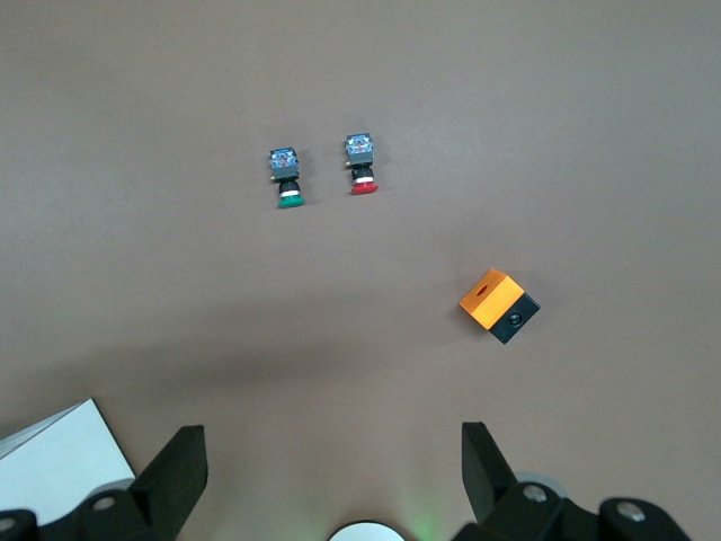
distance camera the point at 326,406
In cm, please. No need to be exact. That's 68 cm.
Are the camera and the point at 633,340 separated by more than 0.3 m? Yep.
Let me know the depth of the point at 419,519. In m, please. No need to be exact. The depth is 0.71 m.
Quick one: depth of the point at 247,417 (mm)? Estimated at 684 mm.
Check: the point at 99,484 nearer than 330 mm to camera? Nope.
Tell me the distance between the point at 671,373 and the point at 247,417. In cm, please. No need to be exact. It's about 67 cm.
